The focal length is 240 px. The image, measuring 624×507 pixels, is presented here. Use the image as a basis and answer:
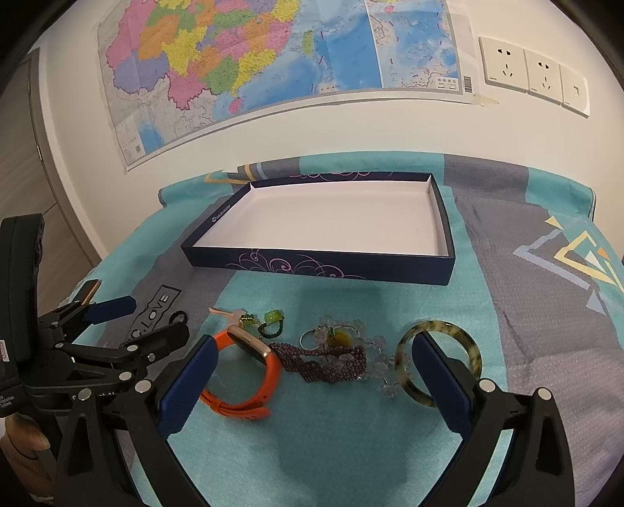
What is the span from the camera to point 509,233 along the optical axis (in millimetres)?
208

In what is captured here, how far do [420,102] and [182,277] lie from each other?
1.429 ft

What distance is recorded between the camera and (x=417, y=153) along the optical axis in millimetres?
338

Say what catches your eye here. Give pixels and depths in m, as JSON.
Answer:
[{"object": "orange rubber watch", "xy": [249, 374], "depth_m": 0.159}, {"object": "shallow navy cardboard box", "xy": [319, 265], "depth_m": 0.212}]

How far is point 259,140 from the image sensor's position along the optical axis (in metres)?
0.414

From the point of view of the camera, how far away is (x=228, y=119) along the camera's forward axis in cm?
39.5

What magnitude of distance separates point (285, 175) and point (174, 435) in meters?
0.428

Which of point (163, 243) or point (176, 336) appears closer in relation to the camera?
point (176, 336)

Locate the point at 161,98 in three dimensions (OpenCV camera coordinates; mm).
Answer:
(-368, -417, 377)

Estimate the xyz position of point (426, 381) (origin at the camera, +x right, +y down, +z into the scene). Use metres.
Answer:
(0.050, 0.049, 0.089)

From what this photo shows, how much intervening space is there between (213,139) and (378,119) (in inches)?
13.65

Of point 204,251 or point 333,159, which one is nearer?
point 204,251

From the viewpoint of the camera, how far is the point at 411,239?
9.31 inches

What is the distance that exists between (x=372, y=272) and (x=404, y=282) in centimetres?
2.9

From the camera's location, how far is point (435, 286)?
0.185 metres

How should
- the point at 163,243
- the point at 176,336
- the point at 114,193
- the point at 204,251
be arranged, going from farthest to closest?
the point at 114,193, the point at 163,243, the point at 204,251, the point at 176,336

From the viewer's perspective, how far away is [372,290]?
0.649ft

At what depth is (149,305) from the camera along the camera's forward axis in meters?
0.239
